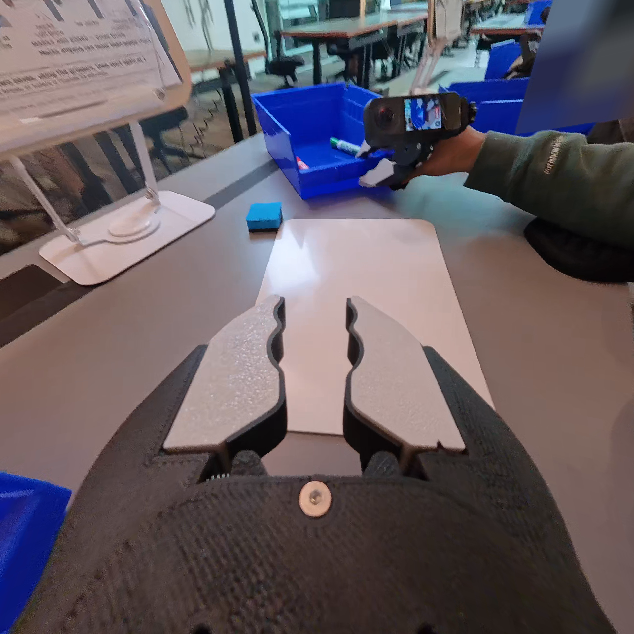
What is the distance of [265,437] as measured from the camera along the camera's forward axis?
71mm

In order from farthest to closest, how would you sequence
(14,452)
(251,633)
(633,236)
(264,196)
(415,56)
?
1. (415,56)
2. (264,196)
3. (633,236)
4. (14,452)
5. (251,633)

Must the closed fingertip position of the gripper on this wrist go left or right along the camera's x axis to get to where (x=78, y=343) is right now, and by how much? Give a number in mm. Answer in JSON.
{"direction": "left", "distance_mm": 259}

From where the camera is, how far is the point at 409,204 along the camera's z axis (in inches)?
17.24

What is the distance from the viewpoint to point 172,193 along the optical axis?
49.8 cm

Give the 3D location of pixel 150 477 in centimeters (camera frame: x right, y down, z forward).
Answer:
(-3.5, 3.4, 5.6)

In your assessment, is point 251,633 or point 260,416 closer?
point 251,633

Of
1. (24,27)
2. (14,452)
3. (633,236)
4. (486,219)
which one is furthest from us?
(486,219)

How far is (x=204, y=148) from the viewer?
264.5 cm

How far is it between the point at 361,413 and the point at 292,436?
6.57 inches

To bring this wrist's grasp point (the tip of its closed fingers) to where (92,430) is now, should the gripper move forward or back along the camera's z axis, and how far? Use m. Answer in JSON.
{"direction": "forward", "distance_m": 0.084}

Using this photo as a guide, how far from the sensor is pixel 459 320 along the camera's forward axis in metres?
0.283

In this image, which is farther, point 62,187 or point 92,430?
point 62,187

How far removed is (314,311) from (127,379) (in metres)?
0.197

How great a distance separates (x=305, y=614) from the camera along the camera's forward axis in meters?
0.038

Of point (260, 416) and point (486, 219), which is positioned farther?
point (486, 219)

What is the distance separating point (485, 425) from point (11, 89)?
0.452 metres

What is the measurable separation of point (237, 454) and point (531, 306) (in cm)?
34.4

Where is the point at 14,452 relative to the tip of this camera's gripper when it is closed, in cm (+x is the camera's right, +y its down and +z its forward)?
(-24.9, 12.0, 7.5)

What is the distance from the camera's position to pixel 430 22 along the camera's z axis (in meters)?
0.763

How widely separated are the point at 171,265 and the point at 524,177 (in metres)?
0.479

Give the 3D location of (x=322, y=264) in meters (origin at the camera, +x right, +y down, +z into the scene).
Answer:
(0.007, -0.069, 0.351)

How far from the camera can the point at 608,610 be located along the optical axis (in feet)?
0.494

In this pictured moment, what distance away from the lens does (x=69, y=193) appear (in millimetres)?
1728

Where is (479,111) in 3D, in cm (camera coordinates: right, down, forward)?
(32.4, -41.0, 53.1)

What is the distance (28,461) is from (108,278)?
21.9cm

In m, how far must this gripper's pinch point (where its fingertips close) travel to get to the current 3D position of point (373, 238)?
0.273
